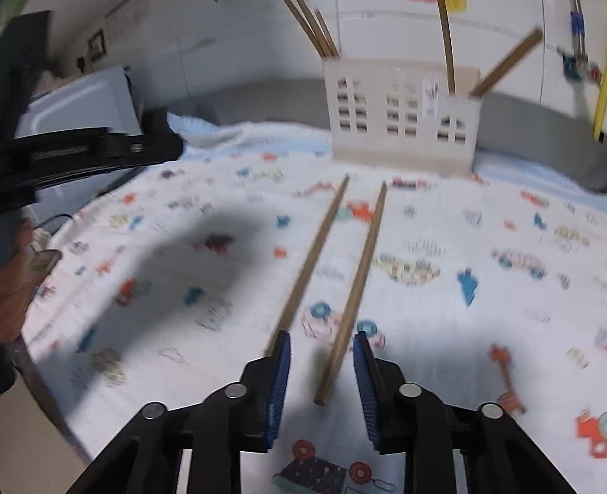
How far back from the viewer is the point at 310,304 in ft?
0.605

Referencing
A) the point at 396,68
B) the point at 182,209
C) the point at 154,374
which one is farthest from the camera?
the point at 182,209

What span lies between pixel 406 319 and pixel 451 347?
35 mm

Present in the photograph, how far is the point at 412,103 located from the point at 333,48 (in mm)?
120

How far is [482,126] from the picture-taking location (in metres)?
0.334

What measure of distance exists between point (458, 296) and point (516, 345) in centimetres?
5.6

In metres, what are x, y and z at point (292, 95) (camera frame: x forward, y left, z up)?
(0.415, 0.022, 0.254)

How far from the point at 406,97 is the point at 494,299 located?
23.5 cm

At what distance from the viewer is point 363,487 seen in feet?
0.299

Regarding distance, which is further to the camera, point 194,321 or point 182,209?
point 182,209

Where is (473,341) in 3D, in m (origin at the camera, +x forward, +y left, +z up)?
(0.141, -0.106, -0.057)

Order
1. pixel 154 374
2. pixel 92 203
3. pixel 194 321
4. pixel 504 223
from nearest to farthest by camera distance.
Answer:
1. pixel 154 374
2. pixel 194 321
3. pixel 504 223
4. pixel 92 203

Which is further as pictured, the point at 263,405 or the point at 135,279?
the point at 135,279

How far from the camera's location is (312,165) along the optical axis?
36.2 cm

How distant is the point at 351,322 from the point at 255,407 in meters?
0.108

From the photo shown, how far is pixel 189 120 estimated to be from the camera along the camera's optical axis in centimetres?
45.8

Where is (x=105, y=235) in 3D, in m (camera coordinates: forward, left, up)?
(0.308, 0.270, 0.021)

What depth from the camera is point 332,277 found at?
0.201 m

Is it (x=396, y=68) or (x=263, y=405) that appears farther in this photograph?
(x=396, y=68)

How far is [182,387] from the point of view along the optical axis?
144 mm

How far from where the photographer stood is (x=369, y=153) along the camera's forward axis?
0.338 metres

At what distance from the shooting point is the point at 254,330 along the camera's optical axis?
17.4cm

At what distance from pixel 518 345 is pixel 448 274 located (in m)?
0.076
